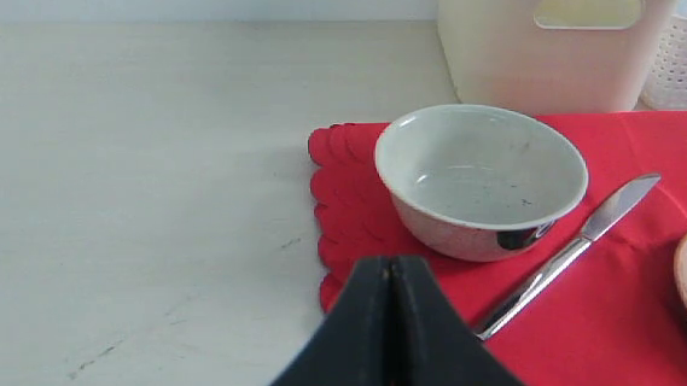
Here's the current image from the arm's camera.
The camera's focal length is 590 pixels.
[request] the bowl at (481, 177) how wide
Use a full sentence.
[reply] In reality, the bowl at (481, 177) is 110 mm wide.
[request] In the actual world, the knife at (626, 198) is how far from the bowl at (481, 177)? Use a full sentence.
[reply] A string stretched from the knife at (626, 198) to the bowl at (481, 177) would measure 96 mm.
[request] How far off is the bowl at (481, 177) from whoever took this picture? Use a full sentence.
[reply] The depth of the bowl at (481, 177) is 404 mm.
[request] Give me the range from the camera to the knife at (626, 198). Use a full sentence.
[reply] The knife at (626, 198) is at a depth of 397 mm.
